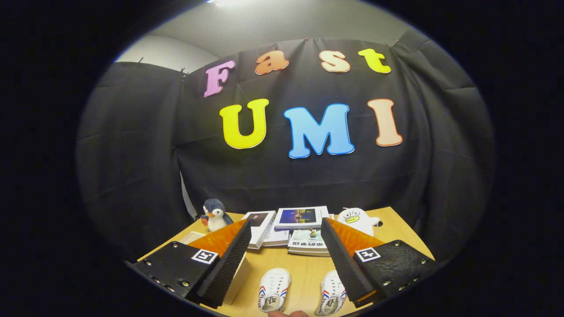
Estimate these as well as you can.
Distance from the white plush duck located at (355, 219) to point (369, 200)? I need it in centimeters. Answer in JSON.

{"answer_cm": 39.8}

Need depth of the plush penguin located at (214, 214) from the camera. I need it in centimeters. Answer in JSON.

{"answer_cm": 55.9}

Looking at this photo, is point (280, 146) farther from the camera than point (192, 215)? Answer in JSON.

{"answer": false}

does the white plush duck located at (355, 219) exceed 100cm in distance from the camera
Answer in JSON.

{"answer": false}

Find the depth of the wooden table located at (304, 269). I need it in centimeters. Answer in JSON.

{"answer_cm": 37.7}

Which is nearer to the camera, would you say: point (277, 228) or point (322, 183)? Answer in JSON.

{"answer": "point (277, 228)"}

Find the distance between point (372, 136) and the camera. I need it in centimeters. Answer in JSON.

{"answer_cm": 69.2}

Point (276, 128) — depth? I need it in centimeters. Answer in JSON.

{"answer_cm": 80.9}

